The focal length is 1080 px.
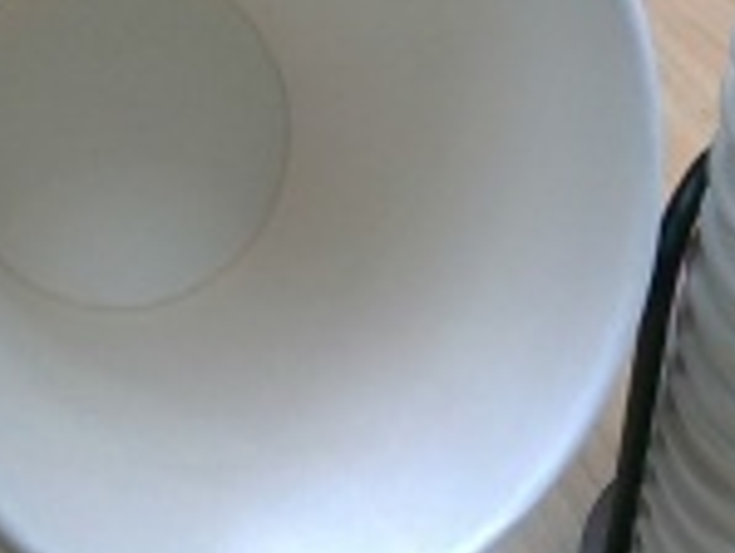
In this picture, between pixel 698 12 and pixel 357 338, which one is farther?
pixel 698 12

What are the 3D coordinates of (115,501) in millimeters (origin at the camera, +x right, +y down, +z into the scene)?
(-31, 27, 127)

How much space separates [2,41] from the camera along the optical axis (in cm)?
16.7

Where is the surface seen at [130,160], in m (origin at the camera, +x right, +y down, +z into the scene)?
(-0.039, -0.019, 0.177)

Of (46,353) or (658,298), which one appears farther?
(658,298)

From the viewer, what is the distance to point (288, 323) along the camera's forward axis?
0.557ft

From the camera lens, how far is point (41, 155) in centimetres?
17.3

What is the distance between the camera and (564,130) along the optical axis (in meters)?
0.14

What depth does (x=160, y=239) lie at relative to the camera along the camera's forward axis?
7.15 inches

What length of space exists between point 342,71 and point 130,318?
54 millimetres

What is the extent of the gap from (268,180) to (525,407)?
6.9 cm

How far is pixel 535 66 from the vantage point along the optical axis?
0.14 metres

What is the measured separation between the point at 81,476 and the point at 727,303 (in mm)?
137

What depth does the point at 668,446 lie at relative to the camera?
251 mm

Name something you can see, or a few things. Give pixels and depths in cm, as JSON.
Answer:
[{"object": "empty cup", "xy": [268, 214], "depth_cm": 18.5}]

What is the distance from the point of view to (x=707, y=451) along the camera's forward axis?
23.5 centimetres

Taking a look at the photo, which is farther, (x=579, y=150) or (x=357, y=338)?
(x=357, y=338)

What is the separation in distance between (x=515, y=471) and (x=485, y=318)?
2.4 centimetres
